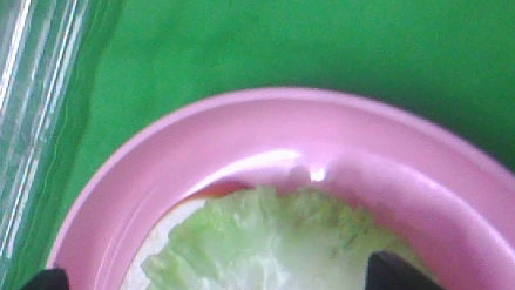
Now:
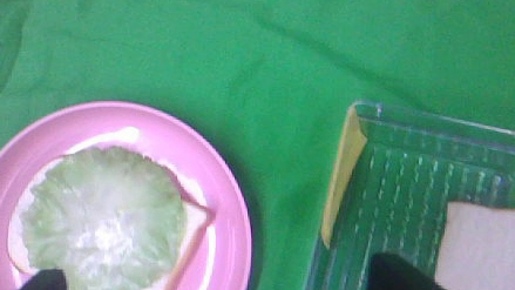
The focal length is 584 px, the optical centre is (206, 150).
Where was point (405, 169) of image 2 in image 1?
out of view
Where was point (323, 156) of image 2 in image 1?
out of view
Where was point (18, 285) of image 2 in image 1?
out of view
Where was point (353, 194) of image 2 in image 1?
out of view
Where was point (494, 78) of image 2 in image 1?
out of view
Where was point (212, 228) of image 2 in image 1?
out of view
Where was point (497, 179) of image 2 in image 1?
out of view
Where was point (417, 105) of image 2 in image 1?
out of view
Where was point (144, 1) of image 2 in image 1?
out of view
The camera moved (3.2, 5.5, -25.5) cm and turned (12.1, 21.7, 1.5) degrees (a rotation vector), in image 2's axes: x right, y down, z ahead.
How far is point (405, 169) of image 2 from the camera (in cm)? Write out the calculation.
Same point in image 1: out of view, so can't triangulate
Estimated depth ≈ 43.4 cm
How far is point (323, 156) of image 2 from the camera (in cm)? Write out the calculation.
Same point in image 1: out of view, so can't triangulate
Estimated depth ≈ 44.2 cm
